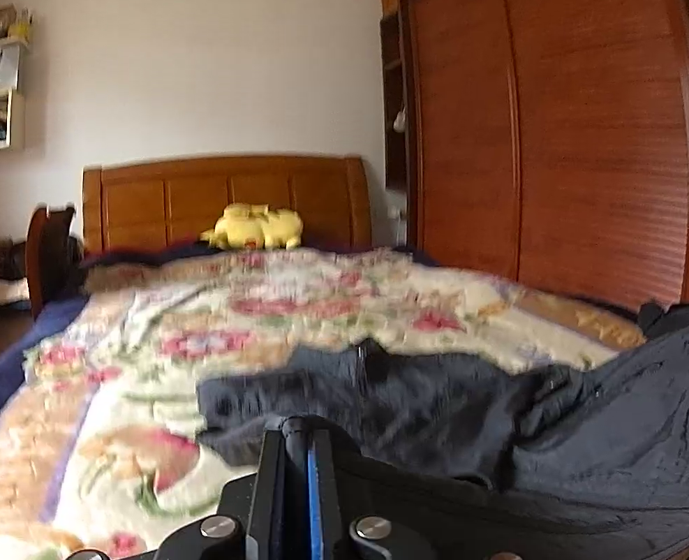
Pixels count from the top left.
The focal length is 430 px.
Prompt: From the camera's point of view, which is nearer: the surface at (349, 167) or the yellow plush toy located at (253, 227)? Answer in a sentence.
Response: Measured from the camera, the closer of the surface at (349, 167) and the yellow plush toy located at (253, 227) is the yellow plush toy located at (253, 227).

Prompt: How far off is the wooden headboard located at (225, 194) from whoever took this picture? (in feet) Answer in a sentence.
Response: The camera sees the wooden headboard located at (225, 194) at a depth of 6.5 ft.

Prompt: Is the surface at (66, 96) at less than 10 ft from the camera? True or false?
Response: true

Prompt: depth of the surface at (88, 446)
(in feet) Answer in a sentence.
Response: As far as I can tell, the surface at (88, 446) is 1.5 ft from the camera.

